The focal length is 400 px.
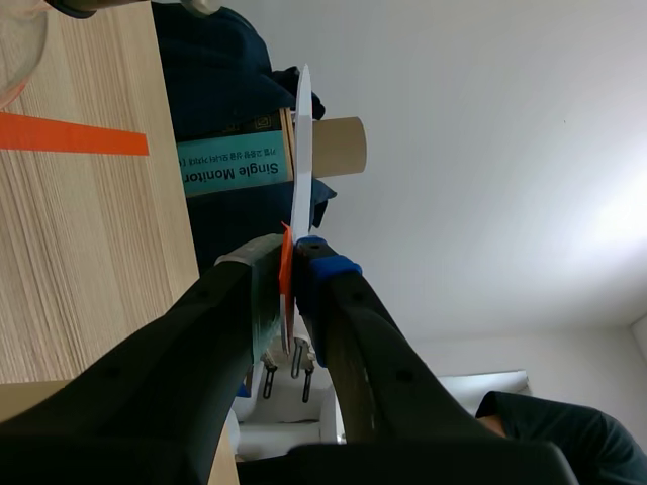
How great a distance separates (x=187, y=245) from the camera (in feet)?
1.381

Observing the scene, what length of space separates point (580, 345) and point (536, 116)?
74.00 inches

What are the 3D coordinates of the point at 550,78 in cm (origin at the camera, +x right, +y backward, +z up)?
(53.7, -95.2, 39.5)

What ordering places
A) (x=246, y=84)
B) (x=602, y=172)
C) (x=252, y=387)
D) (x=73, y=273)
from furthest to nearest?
(x=252, y=387) → (x=602, y=172) → (x=246, y=84) → (x=73, y=273)

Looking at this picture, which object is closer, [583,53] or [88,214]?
[88,214]

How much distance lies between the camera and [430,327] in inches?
89.06

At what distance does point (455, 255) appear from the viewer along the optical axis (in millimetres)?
1612

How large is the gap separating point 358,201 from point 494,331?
1523mm

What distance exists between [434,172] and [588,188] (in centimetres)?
53.6

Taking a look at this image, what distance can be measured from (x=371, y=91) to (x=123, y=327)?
837 millimetres

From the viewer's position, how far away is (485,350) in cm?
242.7

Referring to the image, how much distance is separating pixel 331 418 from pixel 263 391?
0.541 m

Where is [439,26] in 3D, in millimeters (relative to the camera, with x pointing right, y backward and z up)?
(236, -847, 462)

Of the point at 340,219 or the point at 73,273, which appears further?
the point at 340,219

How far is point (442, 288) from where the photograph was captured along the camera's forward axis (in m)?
1.860

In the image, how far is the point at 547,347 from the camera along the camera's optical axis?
2373 millimetres

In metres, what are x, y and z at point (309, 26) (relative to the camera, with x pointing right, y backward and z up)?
(-0.043, -0.835, 0.455)

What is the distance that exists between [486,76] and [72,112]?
92.7 centimetres

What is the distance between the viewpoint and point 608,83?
0.967 m

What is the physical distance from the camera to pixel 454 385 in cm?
243.5

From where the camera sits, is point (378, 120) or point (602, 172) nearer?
point (378, 120)

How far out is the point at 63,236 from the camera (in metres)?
0.247

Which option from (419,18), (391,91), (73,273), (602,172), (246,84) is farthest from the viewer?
(602,172)
